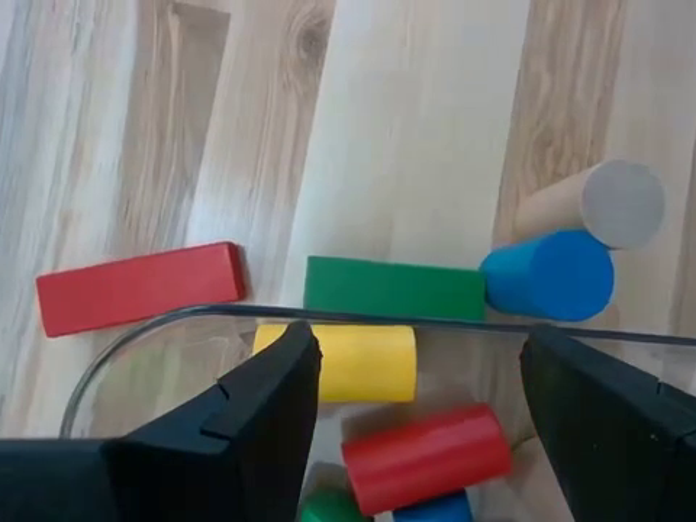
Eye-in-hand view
what's the real distance the tan cylinder at (602, 206) to the red cylinder at (425, 453)
Options: 4.2 in | 1.2 in | 1.8 in | 2.8 in
Answer: 4.2 in
What's the depth of the surface at (55, 371) in this frame?
Options: 7.9 in | 0.8 in | 3.7 in | 1.7 in
Answer: 7.9 in
Which is the more distant of the red bar at (139, 287) and the surface at (305, 445)?
Options: the surface at (305, 445) | the red bar at (139, 287)
Answer: the red bar at (139, 287)
How far away does the surface at (628, 244) sit from the point where this was shot?
Options: 5.8 in | 3.8 in
Answer: 5.8 in
Distance between the blue cylinder at (548, 276) and the surface at (628, 244) please
Options: 1.2 in | 0.6 in
Answer: 1.2 in
